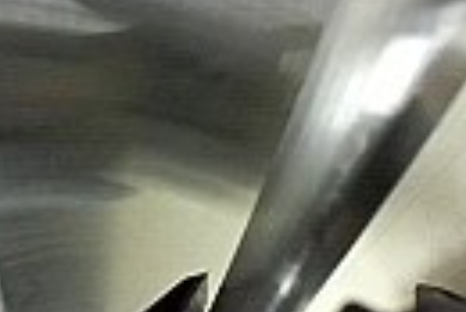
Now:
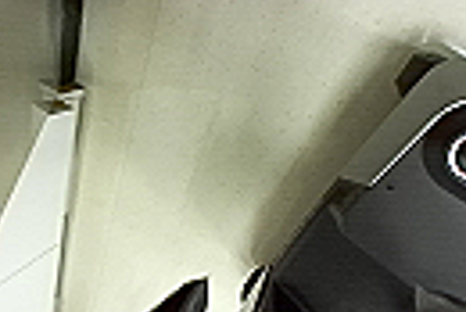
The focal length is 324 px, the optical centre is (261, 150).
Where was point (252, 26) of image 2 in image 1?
out of view
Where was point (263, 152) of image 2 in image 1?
[451, 208]
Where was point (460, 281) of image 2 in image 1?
out of view
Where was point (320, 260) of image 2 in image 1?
out of view
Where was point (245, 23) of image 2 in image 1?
out of view
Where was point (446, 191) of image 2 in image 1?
out of view
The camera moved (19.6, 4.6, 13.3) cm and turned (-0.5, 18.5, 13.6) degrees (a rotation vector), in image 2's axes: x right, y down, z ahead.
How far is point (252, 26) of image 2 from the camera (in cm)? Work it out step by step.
In image 1: out of view, so can't triangulate
Depth ≈ 63.3 cm
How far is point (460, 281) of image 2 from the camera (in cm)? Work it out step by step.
In image 1: out of view, so can't triangulate
Depth ≈ 36.2 cm
